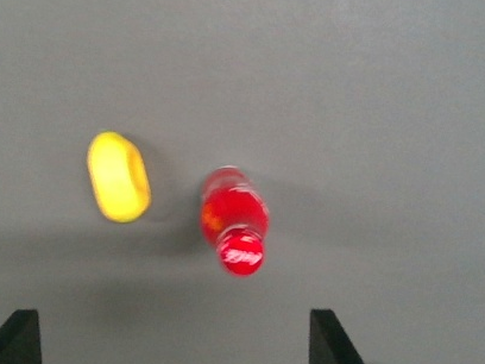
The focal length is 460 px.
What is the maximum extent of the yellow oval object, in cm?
8.2 centimeters

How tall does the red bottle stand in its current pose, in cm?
18.4 centimeters

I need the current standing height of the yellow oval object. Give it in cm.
5.1 centimeters

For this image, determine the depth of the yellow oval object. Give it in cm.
39.4 centimeters

